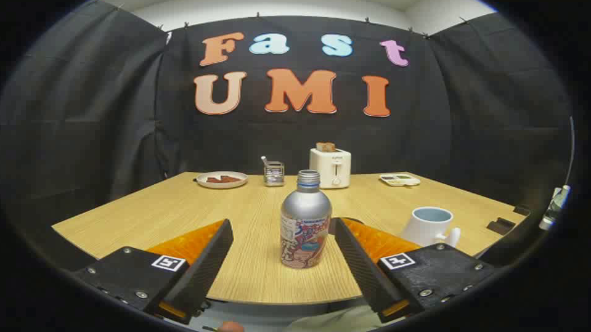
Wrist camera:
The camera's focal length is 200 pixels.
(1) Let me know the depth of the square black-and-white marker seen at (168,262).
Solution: Somewhere near 69 mm.
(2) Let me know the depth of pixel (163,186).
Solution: Somewhere near 657 mm.
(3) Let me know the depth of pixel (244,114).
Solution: Somewhere near 884 mm.
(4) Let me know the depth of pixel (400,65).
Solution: Somewhere near 814 mm.
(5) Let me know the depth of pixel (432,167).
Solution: Somewhere near 899 mm.
